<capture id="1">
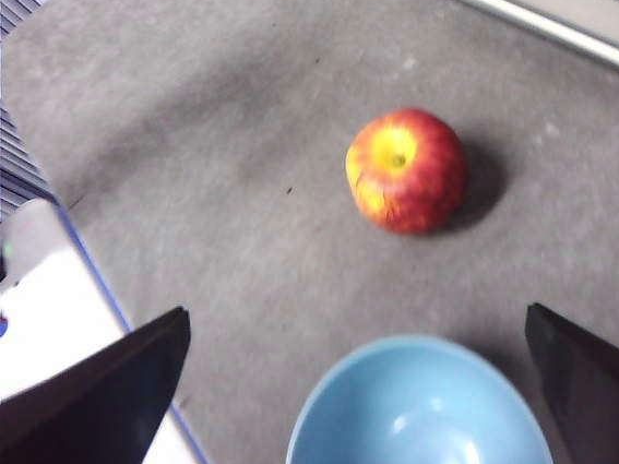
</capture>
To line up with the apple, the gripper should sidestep right.
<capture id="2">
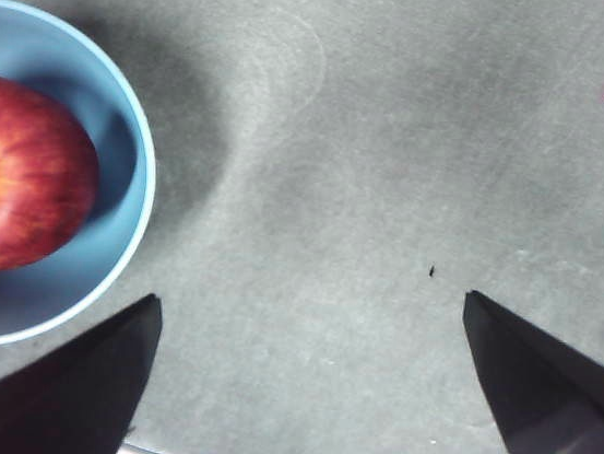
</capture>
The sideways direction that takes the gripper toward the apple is left.
